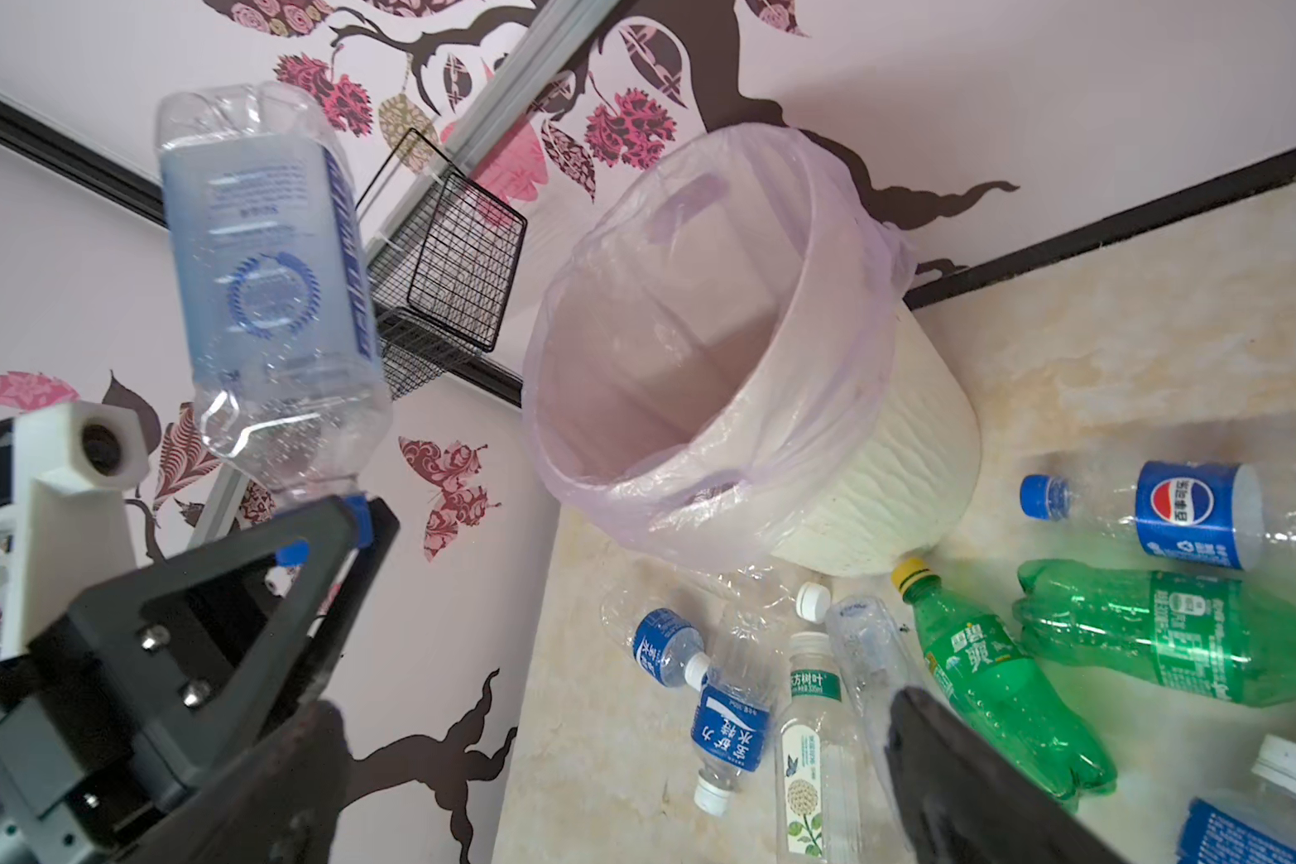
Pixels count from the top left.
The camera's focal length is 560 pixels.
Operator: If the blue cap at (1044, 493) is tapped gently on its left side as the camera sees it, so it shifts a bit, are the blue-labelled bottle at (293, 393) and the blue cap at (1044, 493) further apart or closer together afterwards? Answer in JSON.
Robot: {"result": "further apart"}
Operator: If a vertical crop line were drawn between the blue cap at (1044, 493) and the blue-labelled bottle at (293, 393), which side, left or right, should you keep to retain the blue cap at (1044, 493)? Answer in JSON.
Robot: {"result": "right"}
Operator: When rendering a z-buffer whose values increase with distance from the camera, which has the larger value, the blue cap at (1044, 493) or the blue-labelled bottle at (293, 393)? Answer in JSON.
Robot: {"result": "the blue cap"}
